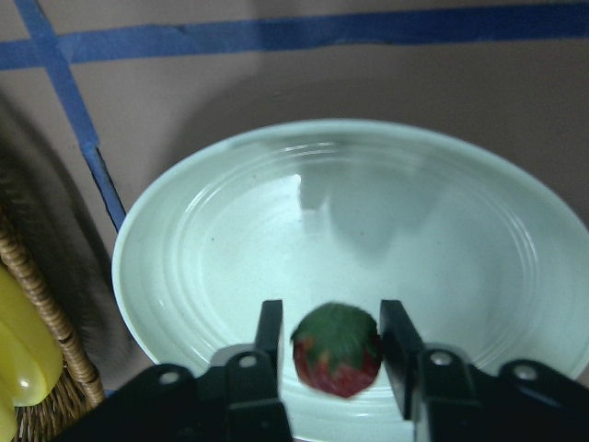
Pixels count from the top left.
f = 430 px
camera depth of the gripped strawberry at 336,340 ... 13 centimetres
